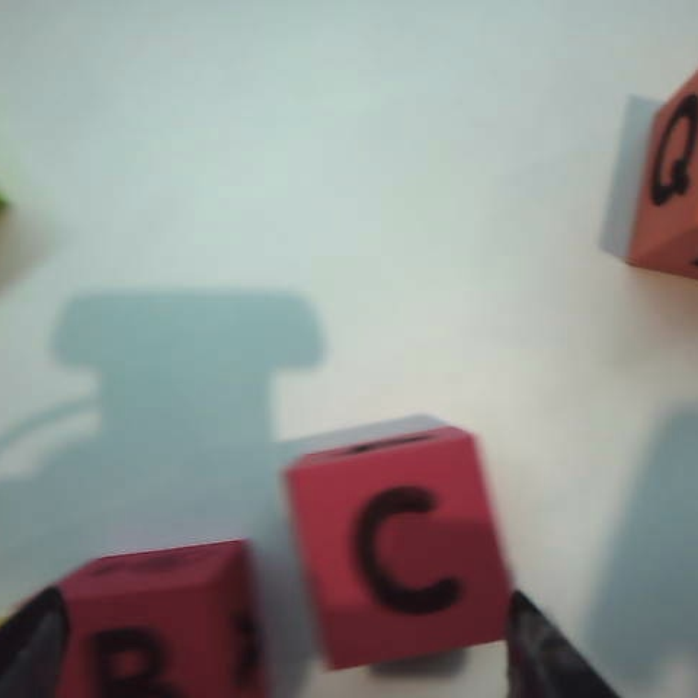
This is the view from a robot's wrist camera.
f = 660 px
- In the camera view, does sliding the cube located at x=162, y=618 toward the block located at x=394, y=527 mean moving it left or right?
= right
- If you counted objects on each side of the photo's vertical midline, which side's count, right or left, would leave out the cube located at x=162, y=618?
= right
